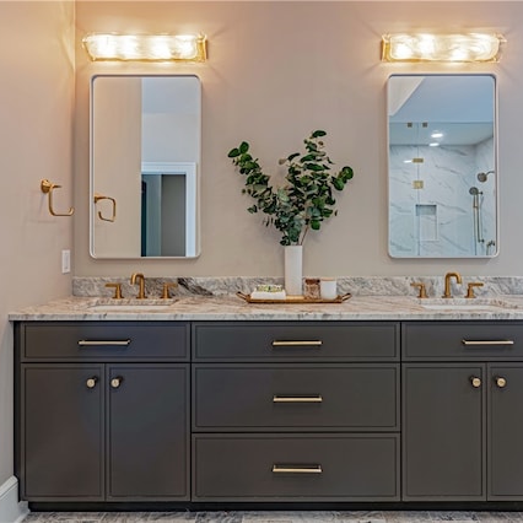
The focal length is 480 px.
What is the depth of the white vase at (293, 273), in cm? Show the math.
Opposite edges: (293, 245), (293, 295)
Real size ≈ 25.1 cm
Apparent size = 295 - 245 = 50 px
Depth = focal length × real size / apparent size = 480 × 25.1 / 50 = 241.0 cm
